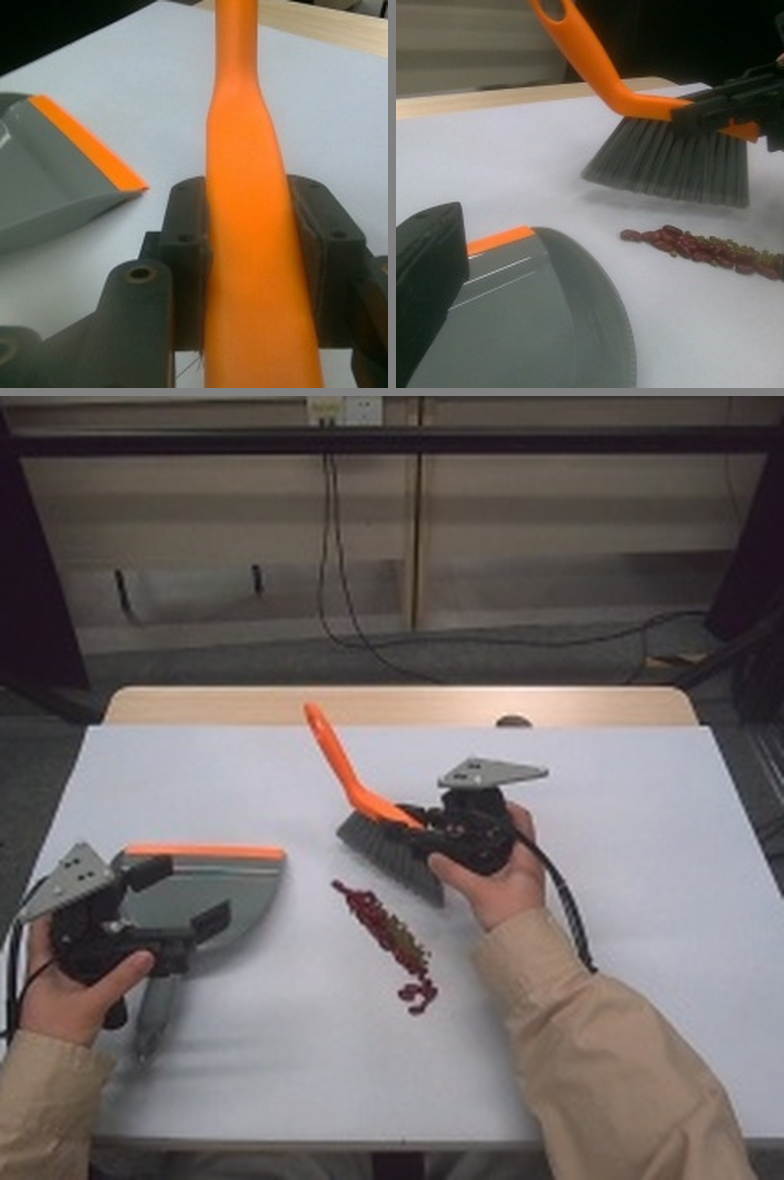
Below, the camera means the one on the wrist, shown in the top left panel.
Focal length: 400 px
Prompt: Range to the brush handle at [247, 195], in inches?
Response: Approximately 3.5 in.

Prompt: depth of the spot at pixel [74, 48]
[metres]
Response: 0.419 m from the camera.

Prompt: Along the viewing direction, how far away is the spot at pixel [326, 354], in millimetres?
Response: Roughly 145 mm from the viewpoint.

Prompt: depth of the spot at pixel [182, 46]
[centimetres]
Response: Roughly 36.7 cm.

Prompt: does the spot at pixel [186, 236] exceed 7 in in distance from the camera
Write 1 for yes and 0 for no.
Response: 0

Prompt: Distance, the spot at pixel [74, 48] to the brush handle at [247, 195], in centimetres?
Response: Straight line: 38.8 cm.

